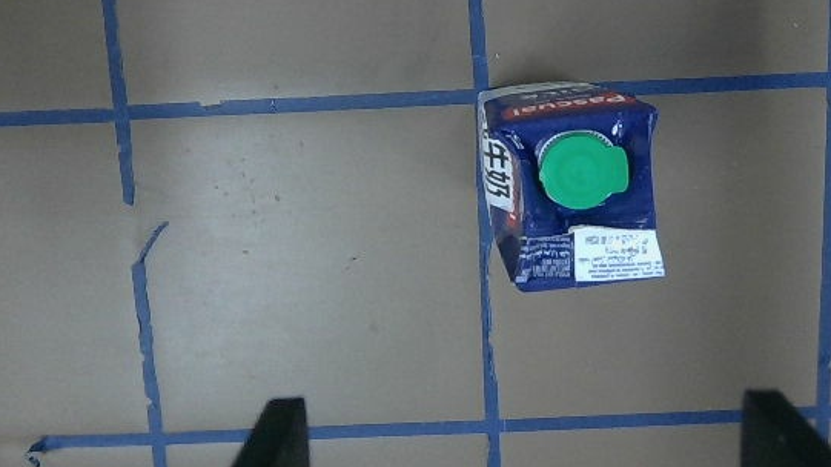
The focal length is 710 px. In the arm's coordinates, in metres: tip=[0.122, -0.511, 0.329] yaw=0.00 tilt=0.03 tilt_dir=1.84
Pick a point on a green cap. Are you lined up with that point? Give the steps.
Green cap: pixel (581, 168)
Going straight down, the gripper lands at: (495, 237)
Error right in the image ≈ 0.035 m
Error up in the image ≈ 0.040 m
Image right, in the arm's axes = (cos(yaw), sin(yaw)) = (cos(0.00), sin(0.00)) = (1.000, 0.000)
Image up, in the arm's axes = (-sin(yaw), cos(yaw)) = (0.000, 1.000)
Move = error right × image right + error up × image up = 0.035 × (1.000, 0.000) + 0.040 × (0.000, 1.000) = (0.035, 0.040) m
New position = tip + move = (0.122, -0.511) + (0.035, 0.040) = (0.157, -0.471) m
Length of the move = √(0.035² + 0.040²) = 0.053 m
Lined up (within 0.02 m)? 0.053 ≥ 0.02, so no
